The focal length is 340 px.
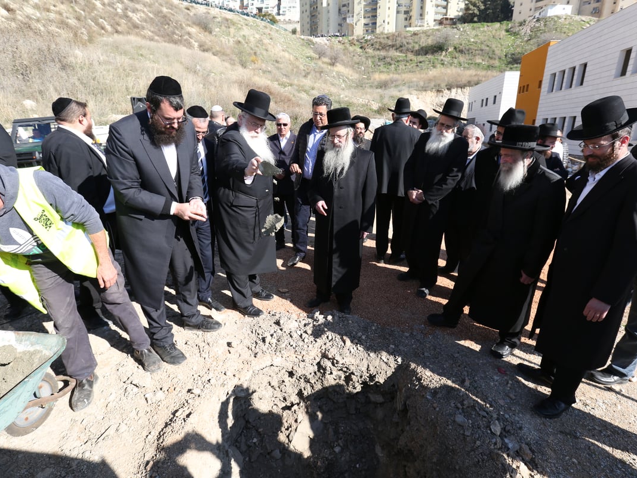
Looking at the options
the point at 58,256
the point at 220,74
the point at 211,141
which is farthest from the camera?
the point at 220,74

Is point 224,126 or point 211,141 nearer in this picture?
point 211,141

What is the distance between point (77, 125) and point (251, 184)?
1699mm

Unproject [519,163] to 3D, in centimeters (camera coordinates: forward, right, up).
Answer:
(293, 173, 65)

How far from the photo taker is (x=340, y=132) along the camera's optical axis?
3.51 metres

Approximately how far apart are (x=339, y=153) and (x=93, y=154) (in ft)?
8.00

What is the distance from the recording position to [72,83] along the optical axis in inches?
634

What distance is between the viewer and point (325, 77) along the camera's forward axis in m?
39.3

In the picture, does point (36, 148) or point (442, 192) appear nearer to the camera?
point (442, 192)

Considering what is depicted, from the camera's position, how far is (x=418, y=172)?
4311mm

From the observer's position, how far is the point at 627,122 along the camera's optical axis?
215 cm

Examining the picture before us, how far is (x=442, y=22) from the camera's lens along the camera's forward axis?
6497 cm

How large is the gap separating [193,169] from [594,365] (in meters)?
3.50

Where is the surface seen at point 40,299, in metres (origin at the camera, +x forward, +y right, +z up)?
(2.47, -2.02, -0.44)

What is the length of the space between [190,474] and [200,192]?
2190 mm

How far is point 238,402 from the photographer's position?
3034 mm

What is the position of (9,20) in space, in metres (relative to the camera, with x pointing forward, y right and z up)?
(20.99, -19.04, 13.46)

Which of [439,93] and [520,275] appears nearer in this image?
[520,275]

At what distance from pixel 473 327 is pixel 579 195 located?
1766mm

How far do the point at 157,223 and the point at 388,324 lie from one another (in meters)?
2.58

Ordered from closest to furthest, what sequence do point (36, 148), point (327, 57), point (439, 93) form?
point (36, 148) → point (439, 93) → point (327, 57)

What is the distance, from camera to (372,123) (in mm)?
26026

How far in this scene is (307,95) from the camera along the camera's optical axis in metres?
27.8
